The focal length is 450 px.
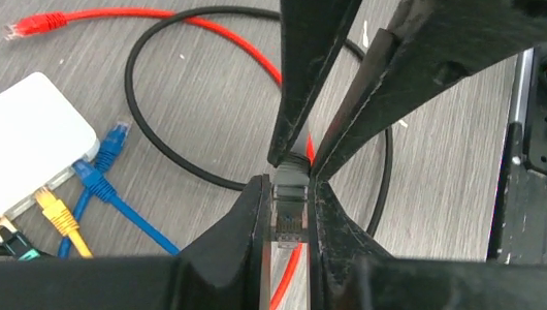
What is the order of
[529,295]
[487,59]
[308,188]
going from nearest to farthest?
[529,295] < [487,59] < [308,188]

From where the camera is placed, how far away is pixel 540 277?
0.033 m

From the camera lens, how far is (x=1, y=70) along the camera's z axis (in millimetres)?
336

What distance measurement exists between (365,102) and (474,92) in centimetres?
32.8

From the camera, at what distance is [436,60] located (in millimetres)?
100

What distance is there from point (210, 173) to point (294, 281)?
0.102m

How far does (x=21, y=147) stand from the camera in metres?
0.301

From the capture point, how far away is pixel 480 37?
8.7cm

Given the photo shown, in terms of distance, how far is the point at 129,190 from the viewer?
0.328 meters

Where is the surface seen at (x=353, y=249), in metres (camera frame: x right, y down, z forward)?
(0.015, 0.018, 0.086)

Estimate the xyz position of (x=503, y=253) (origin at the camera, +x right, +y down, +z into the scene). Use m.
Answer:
(0.190, 0.081, 0.362)

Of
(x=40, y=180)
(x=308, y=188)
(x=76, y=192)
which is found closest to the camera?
(x=308, y=188)

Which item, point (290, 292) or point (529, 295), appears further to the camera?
point (290, 292)

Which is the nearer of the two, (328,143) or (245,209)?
(245,209)

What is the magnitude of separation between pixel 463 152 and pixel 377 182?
89 millimetres

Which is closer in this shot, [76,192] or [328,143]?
[328,143]

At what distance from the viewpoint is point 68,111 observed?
0.314 metres

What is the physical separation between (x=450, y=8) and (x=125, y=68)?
313 mm

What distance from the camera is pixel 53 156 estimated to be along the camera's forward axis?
0.994 feet

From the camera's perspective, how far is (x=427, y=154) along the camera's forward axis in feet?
1.237

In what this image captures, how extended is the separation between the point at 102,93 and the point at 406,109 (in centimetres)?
28.2

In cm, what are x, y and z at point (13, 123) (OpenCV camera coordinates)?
(-17.4, -2.1, 30.5)

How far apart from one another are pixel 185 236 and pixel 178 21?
0.574ft
